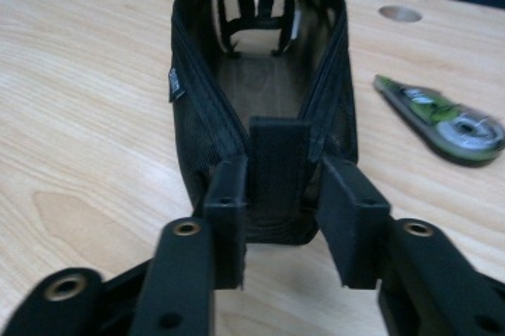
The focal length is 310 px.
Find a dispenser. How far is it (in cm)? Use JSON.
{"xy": [449, 122], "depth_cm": 20.4}
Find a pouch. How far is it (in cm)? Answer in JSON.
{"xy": [265, 84], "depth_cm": 24.1}
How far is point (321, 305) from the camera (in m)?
0.135
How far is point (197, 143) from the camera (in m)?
0.119
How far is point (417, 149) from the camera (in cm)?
20.5
